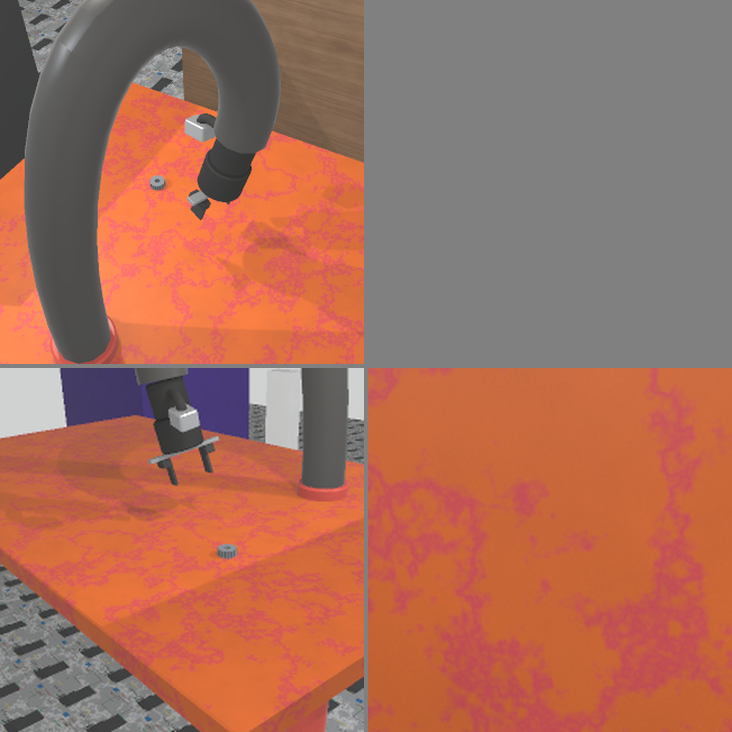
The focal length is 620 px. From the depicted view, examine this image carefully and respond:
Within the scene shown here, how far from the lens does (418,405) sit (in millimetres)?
171

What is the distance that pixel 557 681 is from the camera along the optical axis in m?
0.167

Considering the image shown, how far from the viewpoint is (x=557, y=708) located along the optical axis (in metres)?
0.167

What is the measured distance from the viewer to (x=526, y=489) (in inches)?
6.50

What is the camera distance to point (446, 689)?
0.576 ft

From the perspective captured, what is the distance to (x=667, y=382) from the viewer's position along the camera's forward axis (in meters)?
0.153
